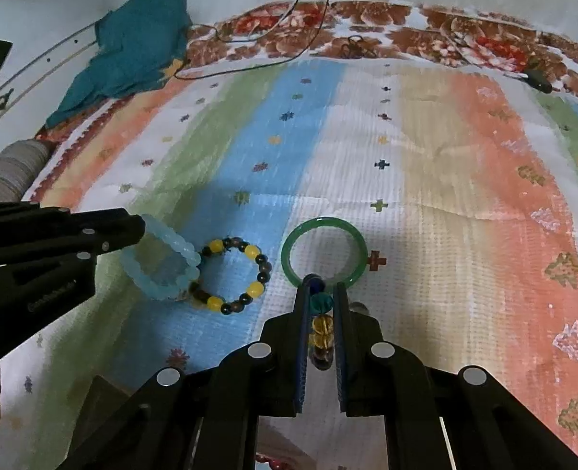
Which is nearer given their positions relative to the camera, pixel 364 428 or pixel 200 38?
pixel 364 428

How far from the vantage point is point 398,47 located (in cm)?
52.6

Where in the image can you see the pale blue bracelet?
(161, 261)

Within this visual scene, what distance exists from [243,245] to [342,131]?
7.87 inches

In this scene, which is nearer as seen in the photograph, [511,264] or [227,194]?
[511,264]

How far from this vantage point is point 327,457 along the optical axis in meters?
0.15

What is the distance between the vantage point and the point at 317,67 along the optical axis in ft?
1.66

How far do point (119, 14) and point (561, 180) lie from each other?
4.426 feet

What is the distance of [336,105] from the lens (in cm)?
40.1

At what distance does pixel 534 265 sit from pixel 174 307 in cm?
32.6

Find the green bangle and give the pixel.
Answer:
[324,256]

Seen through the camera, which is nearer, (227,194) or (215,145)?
(227,194)

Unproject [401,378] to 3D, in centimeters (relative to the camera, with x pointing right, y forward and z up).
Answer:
(2.7, 6.5, -3.7)

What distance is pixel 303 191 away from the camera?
301 mm

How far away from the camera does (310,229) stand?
0.878ft

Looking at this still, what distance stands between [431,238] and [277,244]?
137mm

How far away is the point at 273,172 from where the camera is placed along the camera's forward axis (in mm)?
328

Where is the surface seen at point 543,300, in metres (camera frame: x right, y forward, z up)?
(0.213, 0.176, -0.060)

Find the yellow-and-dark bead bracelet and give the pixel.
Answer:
[233, 273]

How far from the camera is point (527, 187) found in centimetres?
24.8
